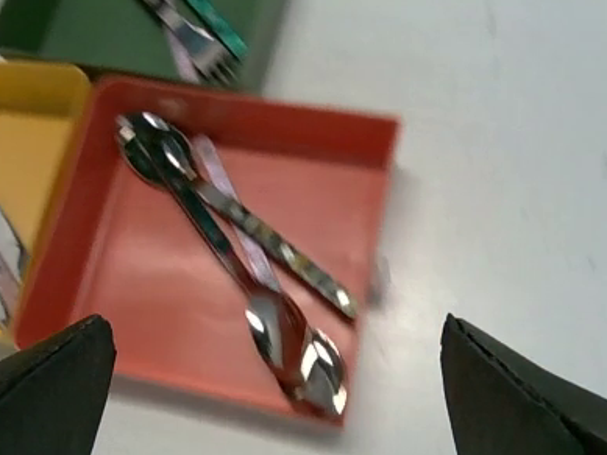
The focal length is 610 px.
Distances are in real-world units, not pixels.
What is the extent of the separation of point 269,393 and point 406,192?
162mm

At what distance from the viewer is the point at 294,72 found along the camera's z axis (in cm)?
45.6

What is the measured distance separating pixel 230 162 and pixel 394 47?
14.8cm

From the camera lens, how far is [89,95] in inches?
15.63

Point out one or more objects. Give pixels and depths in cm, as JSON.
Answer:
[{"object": "red tray", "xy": [138, 287], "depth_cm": 40.9}, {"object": "spoons", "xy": [256, 273], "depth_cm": 40.0}]

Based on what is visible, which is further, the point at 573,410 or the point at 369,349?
the point at 369,349

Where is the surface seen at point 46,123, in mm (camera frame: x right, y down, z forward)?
(-192, -77, 457)

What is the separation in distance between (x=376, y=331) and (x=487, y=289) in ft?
0.251

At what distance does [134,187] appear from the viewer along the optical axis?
0.434 metres

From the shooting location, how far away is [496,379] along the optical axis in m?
0.107

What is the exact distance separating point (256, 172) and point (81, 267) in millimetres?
135

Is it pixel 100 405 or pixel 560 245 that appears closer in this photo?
pixel 100 405

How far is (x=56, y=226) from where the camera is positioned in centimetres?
37.4

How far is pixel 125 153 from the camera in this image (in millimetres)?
430

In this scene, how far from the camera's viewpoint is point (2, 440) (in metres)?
0.093

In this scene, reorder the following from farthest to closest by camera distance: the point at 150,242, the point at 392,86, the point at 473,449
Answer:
the point at 392,86 → the point at 150,242 → the point at 473,449

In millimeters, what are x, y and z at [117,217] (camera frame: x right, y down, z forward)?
(-130, -7, 427)

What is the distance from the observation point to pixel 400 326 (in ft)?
1.274
